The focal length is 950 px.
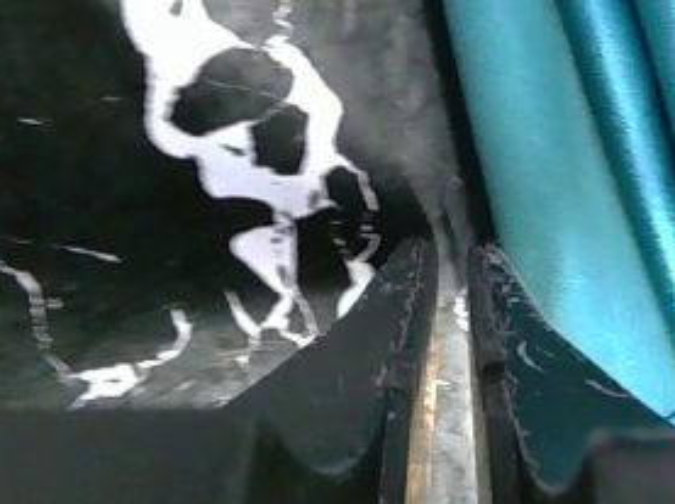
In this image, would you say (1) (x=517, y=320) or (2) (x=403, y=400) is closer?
(2) (x=403, y=400)

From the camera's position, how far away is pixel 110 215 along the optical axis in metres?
0.13

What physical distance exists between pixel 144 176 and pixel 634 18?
0.238 ft

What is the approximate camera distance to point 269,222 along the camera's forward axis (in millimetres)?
140

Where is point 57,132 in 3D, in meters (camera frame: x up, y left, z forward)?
(0.015, 0.034, 0.121)

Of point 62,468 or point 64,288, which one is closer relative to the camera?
point 62,468

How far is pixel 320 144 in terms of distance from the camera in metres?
0.14

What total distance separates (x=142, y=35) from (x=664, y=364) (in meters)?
0.10

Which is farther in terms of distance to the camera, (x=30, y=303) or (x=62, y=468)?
(x=30, y=303)

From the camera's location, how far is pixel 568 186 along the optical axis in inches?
5.69

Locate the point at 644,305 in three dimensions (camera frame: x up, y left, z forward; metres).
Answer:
(-0.009, -0.051, 0.155)

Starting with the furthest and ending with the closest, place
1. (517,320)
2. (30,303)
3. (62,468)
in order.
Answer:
(30,303) > (517,320) > (62,468)

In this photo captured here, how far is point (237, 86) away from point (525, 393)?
0.06 meters

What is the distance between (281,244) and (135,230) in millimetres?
22

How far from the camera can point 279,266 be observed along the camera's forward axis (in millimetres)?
143

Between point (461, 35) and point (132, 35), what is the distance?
4.6 cm

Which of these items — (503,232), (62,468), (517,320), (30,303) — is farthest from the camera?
(503,232)

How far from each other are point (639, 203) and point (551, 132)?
1.9 centimetres

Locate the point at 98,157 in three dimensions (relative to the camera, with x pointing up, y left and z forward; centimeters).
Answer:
(1.2, 3.0, 12.5)

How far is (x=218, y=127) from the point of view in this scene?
0.13m

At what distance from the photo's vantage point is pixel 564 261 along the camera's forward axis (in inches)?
5.89

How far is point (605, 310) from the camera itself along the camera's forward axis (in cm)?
15.3

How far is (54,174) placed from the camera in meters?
0.12
